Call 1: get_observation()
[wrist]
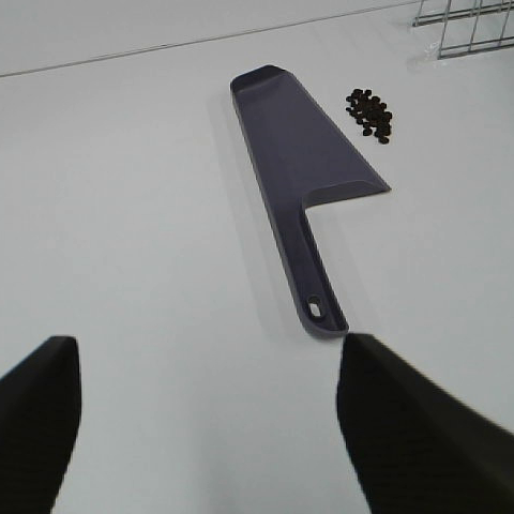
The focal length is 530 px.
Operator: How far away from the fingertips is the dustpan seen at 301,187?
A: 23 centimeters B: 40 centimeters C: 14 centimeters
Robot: B: 40 centimeters
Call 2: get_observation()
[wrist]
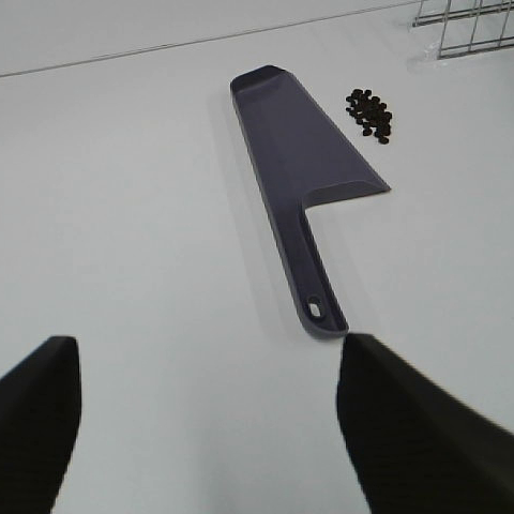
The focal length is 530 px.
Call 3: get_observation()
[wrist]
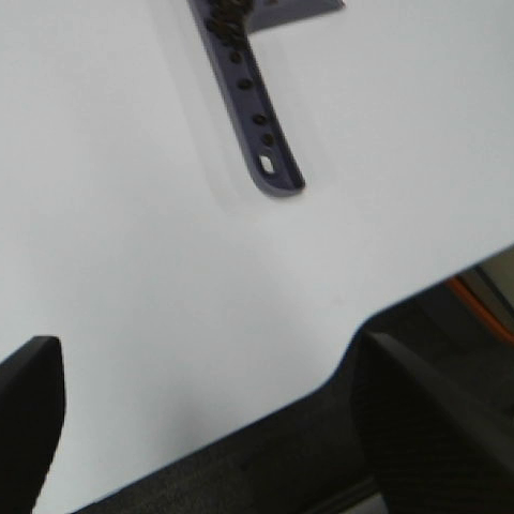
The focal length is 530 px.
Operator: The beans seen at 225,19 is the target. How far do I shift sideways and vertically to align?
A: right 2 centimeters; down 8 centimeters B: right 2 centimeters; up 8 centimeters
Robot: B: right 2 centimeters; up 8 centimeters
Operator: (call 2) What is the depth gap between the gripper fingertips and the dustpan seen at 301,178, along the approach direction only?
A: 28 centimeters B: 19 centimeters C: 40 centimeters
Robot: C: 40 centimeters
